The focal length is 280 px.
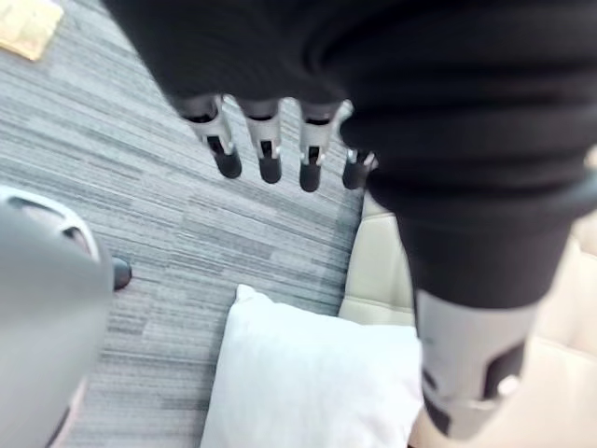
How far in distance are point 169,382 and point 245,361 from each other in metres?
0.181

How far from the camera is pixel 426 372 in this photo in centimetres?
8.1

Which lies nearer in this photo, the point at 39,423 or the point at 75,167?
the point at 39,423

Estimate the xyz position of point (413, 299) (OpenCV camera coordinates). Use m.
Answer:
(0.027, 0.017, 0.071)

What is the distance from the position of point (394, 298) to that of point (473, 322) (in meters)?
0.497

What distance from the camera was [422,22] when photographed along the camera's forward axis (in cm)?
4.1

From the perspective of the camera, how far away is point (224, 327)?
605 mm

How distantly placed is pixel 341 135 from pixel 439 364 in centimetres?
6.3

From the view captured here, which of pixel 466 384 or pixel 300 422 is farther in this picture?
pixel 300 422

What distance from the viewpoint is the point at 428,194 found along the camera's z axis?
0.052 metres

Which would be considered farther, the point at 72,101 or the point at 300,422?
the point at 72,101

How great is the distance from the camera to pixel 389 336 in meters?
0.420

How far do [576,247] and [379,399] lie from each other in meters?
0.453

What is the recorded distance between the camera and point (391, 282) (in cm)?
54.9

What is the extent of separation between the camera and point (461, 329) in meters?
0.064

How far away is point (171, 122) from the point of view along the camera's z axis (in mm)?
574

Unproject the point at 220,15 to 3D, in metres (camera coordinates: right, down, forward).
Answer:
(-0.017, -0.044, 0.057)

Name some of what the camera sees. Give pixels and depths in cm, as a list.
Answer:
- white cushion [317, 378]: 41.5 cm
